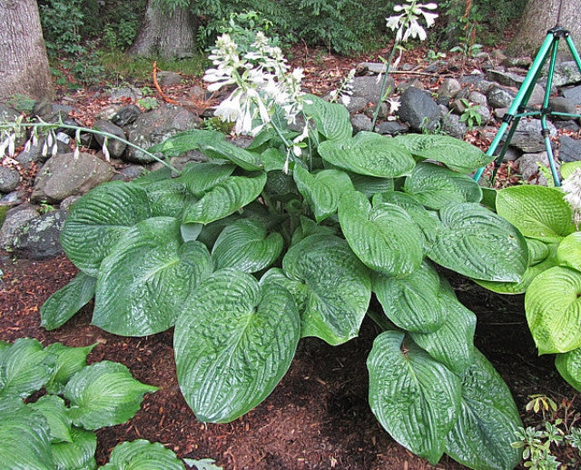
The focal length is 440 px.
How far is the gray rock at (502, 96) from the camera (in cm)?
385.5
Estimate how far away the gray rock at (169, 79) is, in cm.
484.2
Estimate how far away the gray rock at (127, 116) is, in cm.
371.7
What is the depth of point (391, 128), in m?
3.668
